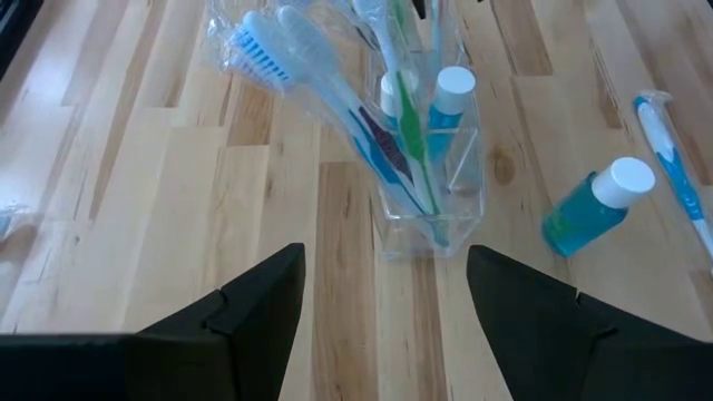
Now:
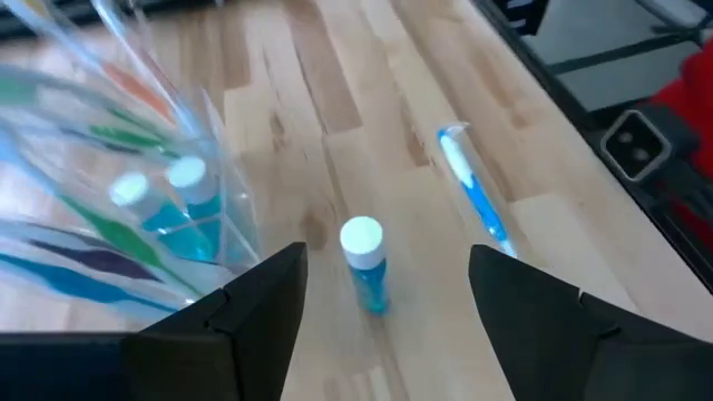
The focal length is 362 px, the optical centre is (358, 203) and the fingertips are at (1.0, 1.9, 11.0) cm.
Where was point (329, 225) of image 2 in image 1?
[516, 164]
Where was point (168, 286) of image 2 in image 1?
[413, 185]
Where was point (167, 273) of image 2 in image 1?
[422, 172]
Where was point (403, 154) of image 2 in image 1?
[595, 112]
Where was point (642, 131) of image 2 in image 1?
out of view
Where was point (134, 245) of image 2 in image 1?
[412, 138]
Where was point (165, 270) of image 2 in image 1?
[422, 168]
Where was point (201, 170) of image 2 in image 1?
[473, 82]
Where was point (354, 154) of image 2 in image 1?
[544, 100]
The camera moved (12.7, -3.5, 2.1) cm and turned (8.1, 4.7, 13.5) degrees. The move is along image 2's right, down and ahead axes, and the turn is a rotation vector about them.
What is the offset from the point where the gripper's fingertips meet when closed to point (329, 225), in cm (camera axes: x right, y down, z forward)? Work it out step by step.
Match in image 1: (516, 164)
Lens distortion: small
With the camera's turn undone = (516, 164) rotated by (-8.1, -4.7, -13.5) degrees = (474, 184)
Disparity in x = 474 - 329 = 145 px
Pixels from centre = 474 - 358 = 116 px
Depth = (focal length · move right - pixels from centre · move ahead) / disparity = (362 · 12.7 - 116 · 2.1) / 145 = (4597.4 - 243.6) / 145 = 4353.8 / 145 = 30.0 cm
Right of the camera = (x - centre x) · depth / focal length = (329 - 358) · 30.0 / 362 = -2.4 cm
Down from the camera = (y - centre y) · depth / focal length = (225 - 203) · 30.0 / 362 = 1.8 cm
From the fingertips = (right, down, depth) - fingertips = (-2.4, 1.8, 30.0) - (1.0, 1.9, 11.0) = (-3.4, -0.1, 19.0) cm
Between the fingers? no
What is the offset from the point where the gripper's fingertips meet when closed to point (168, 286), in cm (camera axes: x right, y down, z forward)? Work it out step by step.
Match in image 1: (413, 185)
Lens distortion: small
With the camera's turn undone = (413, 185) rotated by (-8.1, -4.7, -13.5) degrees = (384, 227)
Disparity in x = 384 - 168 = 216 px
Pixels from centre = 384 - 358 = 26 px
Depth = (focal length · move right - pixels from centre · move ahead) / disparity = (362 · 12.7 - 26 · 2.1) / 216 = (4597.4 - 54.6) / 216 = 4542.8 / 216 = 21.0 cm
Right of the camera = (x - centre x) · depth / focal length = (168 - 358) · 21.0 / 362 = -11.0 cm
Down from the camera = (y - centre y) · depth / focal length = (286 - 203) · 21.0 / 362 = 4.8 cm
From the fingertips = (right, down, depth) - fingertips = (-11.0, 4.8, 21.0) - (1.0, 1.9, 11.0) = (-12.0, 2.9, 10.0) cm
Between the fingers? no
